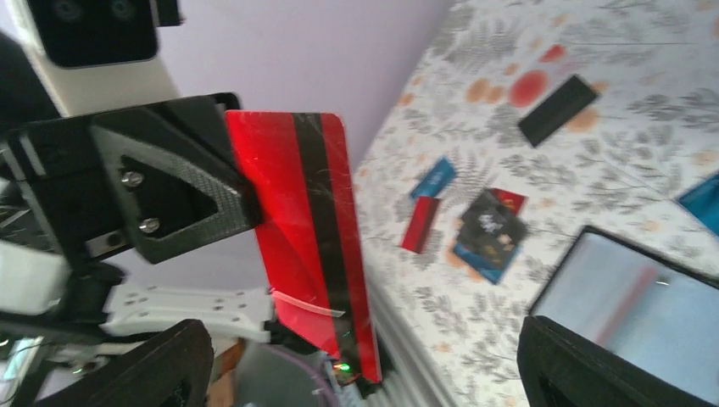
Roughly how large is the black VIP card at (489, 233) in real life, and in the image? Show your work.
Actual size ≈ 6.6 cm
Opposite edges: (474, 253), (509, 209)
Size in pixels = √((509 - 474)² + (253 - 209)²) = 56 px
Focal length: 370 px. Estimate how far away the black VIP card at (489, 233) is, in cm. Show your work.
Distance = focal length × actual size / size in pixels = 370 × 6.6 / 56 = 43.6 cm
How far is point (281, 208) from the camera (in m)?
0.113
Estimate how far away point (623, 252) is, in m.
0.308
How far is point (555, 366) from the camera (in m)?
0.079
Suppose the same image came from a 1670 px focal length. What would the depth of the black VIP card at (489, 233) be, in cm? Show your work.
Distance = focal length × actual size / size in pixels = 1670 × 6.6 / 56 = 196.8 cm
